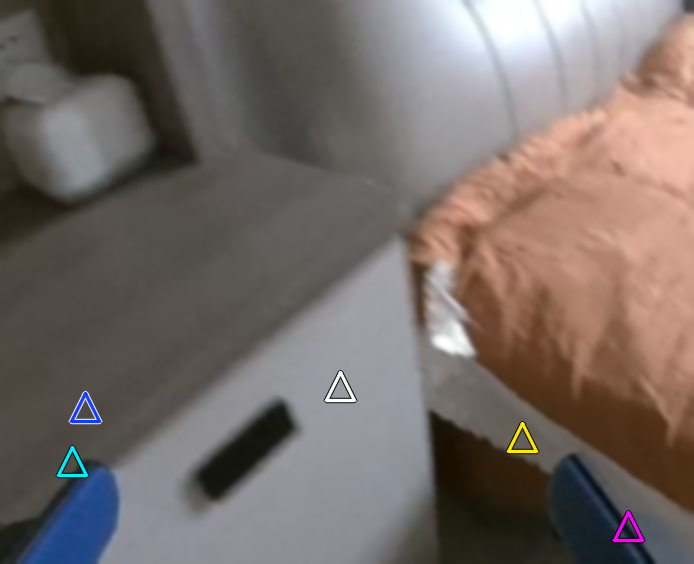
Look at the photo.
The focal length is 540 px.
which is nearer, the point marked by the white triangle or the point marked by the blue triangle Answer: Pretty sure it's the point marked by the blue triangle.
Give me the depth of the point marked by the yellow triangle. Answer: Roughly 582 millimetres from the viewpoint.
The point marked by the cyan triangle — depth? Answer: It's about 208 millimetres away.
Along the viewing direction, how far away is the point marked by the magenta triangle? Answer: 76 millimetres from the camera.
